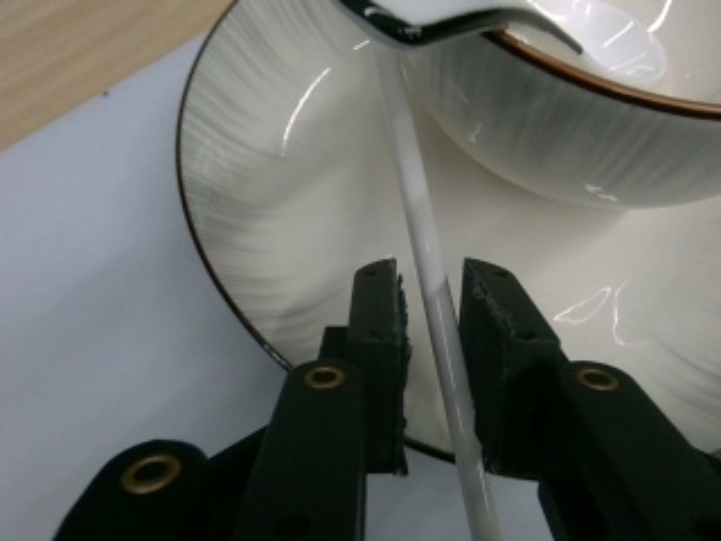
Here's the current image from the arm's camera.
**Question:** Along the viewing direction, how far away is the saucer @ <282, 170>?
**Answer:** Approx. 14.7 cm.

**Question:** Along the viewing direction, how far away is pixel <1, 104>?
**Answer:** Approx. 17.1 cm.

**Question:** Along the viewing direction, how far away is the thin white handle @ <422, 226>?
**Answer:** Approx. 9.5 cm.

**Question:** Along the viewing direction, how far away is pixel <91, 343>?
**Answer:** Approx. 14.0 cm.

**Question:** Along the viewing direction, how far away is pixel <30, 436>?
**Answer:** Approx. 13.0 cm.

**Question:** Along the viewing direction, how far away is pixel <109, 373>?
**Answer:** Approx. 13.6 cm.

